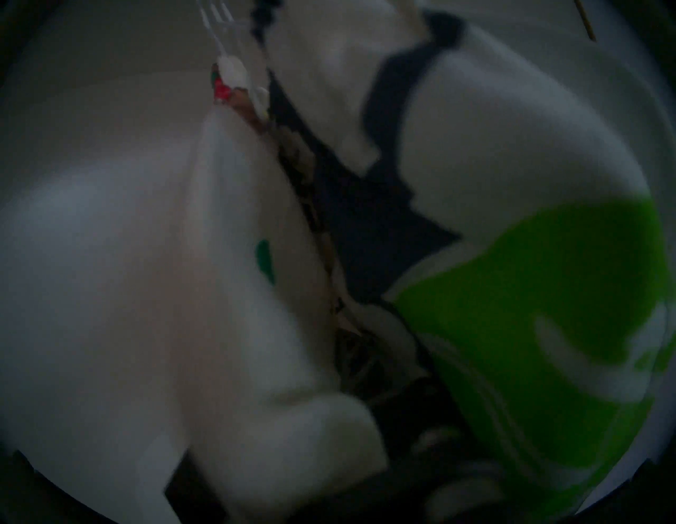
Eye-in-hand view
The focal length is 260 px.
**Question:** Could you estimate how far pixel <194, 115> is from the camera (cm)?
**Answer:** 39.1 centimetres

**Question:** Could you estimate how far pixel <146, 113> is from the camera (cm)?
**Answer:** 33.1 centimetres

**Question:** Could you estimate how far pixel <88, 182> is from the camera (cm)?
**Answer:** 27.7 centimetres

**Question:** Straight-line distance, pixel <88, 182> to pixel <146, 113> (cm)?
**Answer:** 13.6 centimetres

